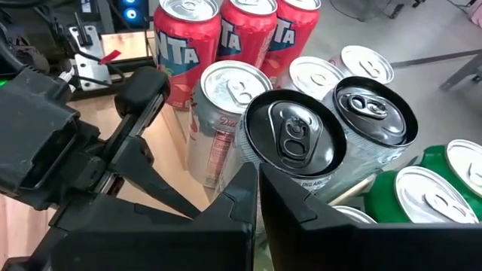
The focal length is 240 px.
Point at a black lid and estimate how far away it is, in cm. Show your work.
Location: (297, 138)
Endpoints: (249, 105), (341, 161)
Apparent span = sqrt((341 - 249)^2 + (161 - 105)^2) = 108 px
Real span ≈ 5.2 cm
Depth = focal length * real span / apparent span = 240 * 5.2 / 108 = 11.6 cm
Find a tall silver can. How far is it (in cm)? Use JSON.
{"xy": [233, 82], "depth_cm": 18.0}
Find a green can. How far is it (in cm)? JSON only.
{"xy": [412, 196], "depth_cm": 15.3}
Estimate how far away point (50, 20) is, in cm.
32.9
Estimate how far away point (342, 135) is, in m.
0.12
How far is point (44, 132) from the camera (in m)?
0.12
